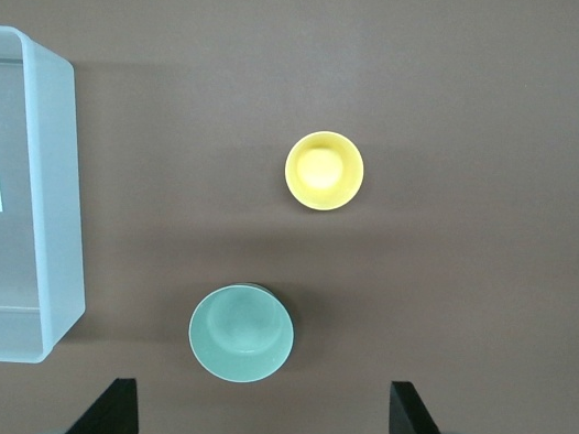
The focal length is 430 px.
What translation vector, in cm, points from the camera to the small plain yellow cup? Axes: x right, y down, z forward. [3.7, -7.2, 49.4]
